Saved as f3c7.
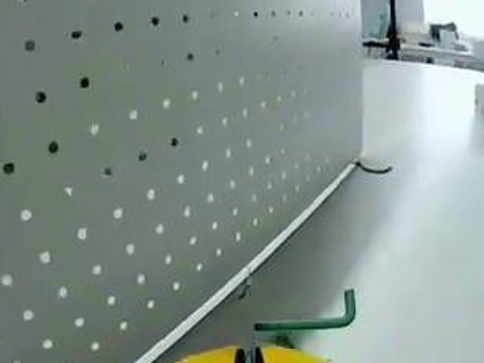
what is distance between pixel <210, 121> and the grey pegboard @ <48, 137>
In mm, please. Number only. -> 117
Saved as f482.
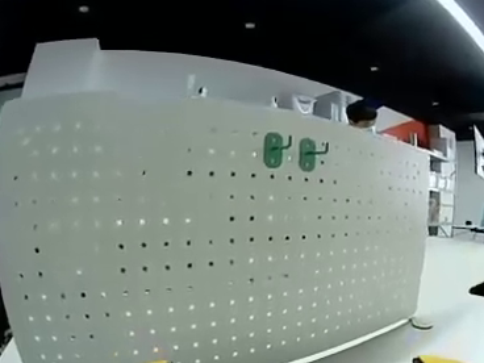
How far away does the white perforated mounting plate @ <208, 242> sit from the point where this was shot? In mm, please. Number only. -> 313
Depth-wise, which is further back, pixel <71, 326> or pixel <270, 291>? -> pixel <270, 291>
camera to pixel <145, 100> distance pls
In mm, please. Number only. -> 291
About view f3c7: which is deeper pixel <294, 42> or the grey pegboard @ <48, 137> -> pixel <294, 42>
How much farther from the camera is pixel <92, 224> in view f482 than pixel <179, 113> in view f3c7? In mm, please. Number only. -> 55
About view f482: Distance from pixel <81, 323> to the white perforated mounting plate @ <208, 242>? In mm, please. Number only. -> 183
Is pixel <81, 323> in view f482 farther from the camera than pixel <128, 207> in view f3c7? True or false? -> true
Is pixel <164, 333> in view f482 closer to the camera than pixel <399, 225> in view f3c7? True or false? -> true
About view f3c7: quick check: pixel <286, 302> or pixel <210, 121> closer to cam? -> pixel <210, 121>
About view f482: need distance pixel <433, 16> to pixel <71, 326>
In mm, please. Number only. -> 3196
